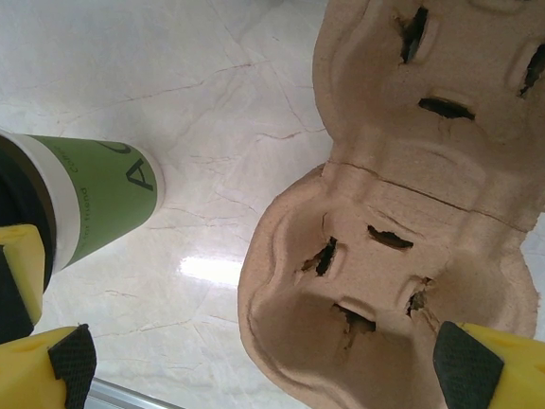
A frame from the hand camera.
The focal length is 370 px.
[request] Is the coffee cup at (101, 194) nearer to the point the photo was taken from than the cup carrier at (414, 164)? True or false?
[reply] false
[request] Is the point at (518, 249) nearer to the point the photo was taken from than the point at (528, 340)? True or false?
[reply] false
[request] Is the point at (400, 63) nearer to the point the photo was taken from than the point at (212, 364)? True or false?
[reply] true
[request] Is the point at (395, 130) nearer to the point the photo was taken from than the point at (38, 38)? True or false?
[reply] true
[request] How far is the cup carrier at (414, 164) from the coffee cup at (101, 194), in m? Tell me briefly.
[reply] Best guess: 0.16 m.
